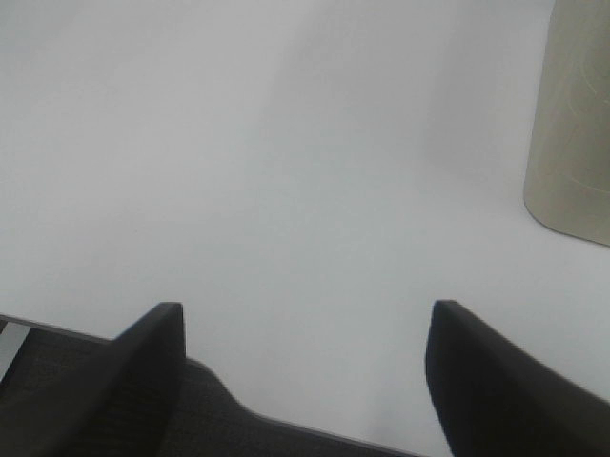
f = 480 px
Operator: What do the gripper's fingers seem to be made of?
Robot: They look like dark, matte plastic or rubber.
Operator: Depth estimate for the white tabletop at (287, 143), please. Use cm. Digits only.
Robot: 43.8
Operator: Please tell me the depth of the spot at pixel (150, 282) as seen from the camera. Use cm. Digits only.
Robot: 36.2
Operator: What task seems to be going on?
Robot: Unclear; nothing is being gripped yet.
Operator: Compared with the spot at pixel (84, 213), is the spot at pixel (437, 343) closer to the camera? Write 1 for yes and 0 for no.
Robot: 1
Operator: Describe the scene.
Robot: A mostly empty, pale white surface fills the view. Part of a beige object with a rounded lower corner shows at the right edge. Two dark, blurry gripper fingers reach in from the bottom, with a dark area below the surface's near edge.
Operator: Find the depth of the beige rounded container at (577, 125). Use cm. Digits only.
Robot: 29.2
